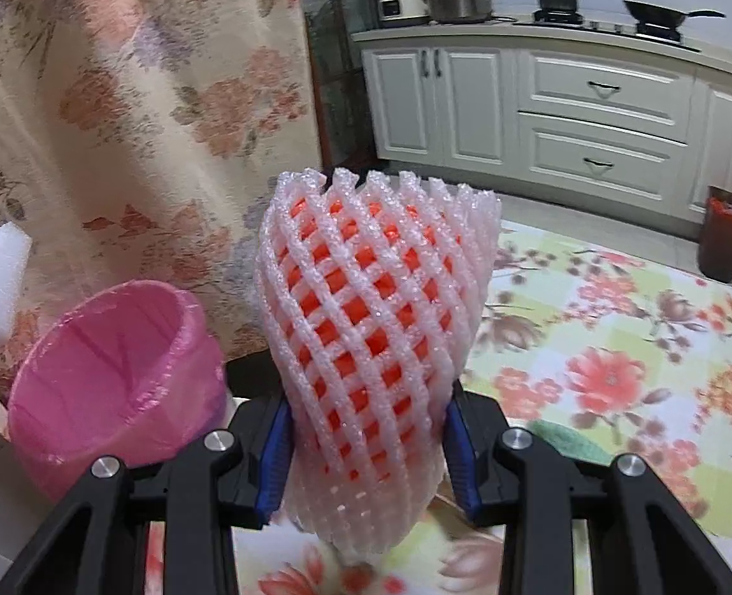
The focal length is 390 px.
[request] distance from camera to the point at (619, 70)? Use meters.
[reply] I'd estimate 1.035 m.
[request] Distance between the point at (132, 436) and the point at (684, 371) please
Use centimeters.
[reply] Estimated: 45.9 cm.
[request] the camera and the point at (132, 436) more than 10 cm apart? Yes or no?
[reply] Yes
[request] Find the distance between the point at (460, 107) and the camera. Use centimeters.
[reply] Somewhere near 155.1 cm.
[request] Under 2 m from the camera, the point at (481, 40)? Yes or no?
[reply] Yes
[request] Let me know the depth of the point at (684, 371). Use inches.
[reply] 10.4 in or so.
